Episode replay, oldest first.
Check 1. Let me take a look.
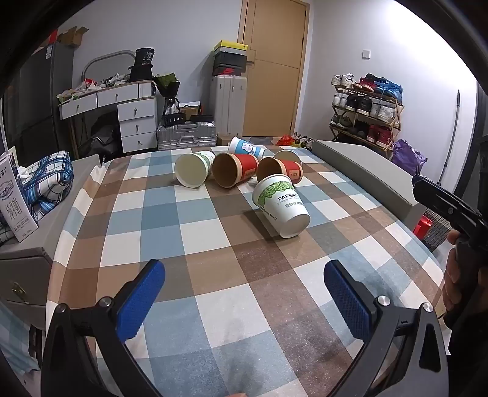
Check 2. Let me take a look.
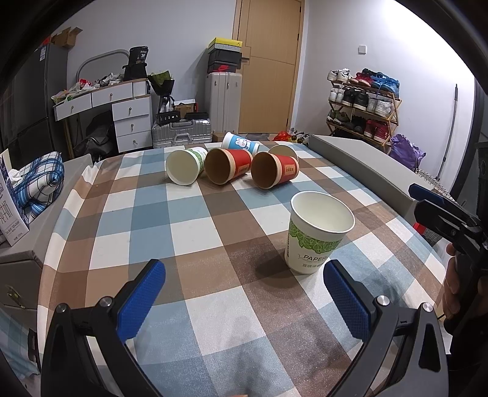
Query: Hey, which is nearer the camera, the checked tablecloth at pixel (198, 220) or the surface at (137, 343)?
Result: surface at (137, 343)
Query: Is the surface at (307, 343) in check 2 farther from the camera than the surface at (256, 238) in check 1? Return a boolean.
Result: false
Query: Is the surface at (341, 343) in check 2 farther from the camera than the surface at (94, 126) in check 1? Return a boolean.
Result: false
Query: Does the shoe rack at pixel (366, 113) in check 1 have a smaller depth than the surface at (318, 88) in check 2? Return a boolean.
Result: true
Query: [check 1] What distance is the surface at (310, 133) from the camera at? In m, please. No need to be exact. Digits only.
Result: 2.1
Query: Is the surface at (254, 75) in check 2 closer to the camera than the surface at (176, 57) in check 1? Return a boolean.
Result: false
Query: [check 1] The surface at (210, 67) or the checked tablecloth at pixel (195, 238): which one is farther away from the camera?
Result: surface at (210, 67)
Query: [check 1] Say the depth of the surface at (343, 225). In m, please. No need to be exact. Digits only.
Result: 0.3
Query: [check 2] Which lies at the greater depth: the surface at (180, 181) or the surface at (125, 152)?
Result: surface at (125, 152)
